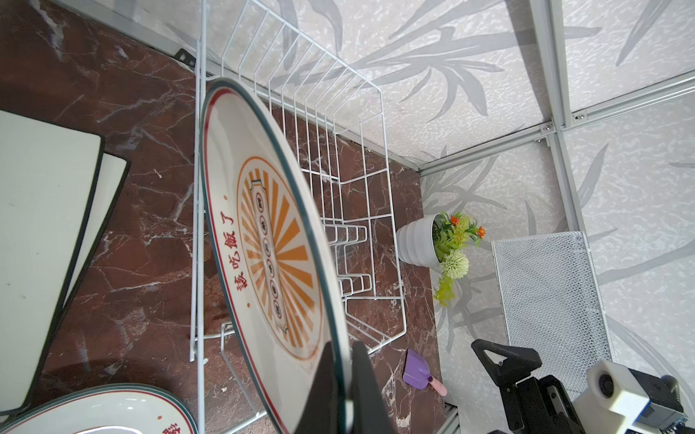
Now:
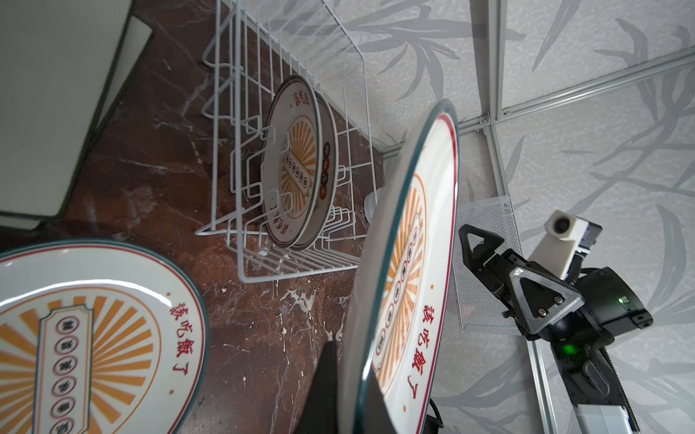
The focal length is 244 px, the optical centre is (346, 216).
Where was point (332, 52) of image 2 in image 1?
[344, 92]
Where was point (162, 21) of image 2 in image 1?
[152, 130]
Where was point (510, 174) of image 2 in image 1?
[587, 196]
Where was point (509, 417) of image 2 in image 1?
out of view
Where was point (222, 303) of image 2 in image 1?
[222, 404]
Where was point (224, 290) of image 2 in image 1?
[224, 389]
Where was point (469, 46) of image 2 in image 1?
[515, 55]
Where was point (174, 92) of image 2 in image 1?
[166, 200]
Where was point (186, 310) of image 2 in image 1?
[178, 430]
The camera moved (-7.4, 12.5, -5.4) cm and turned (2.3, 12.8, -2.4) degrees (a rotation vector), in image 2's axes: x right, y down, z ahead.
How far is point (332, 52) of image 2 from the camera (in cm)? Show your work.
Match in image 1: (344, 92)
Lens distortion: small, but non-square pixels can throw off triangulation
Depth by eye ≈ 54.6 cm
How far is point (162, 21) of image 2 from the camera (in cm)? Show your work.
Match in image 1: (152, 130)
Lens distortion: small, but non-square pixels can throw off triangulation
Depth by eye ≈ 30.3 cm
